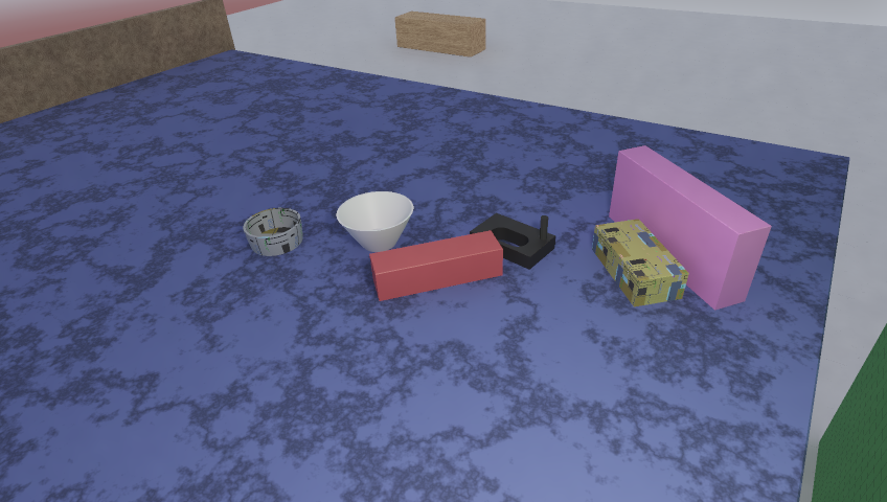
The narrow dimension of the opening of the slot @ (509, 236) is 0.029 m.
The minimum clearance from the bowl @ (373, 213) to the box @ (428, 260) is 0.032 m.
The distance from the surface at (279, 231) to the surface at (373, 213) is 0.140 m.
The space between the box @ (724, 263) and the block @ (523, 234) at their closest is 0.106 m.
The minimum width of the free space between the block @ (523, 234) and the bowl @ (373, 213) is 0.080 m.
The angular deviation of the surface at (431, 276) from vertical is 0 deg.
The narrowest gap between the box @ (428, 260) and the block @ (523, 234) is 0.007 m.
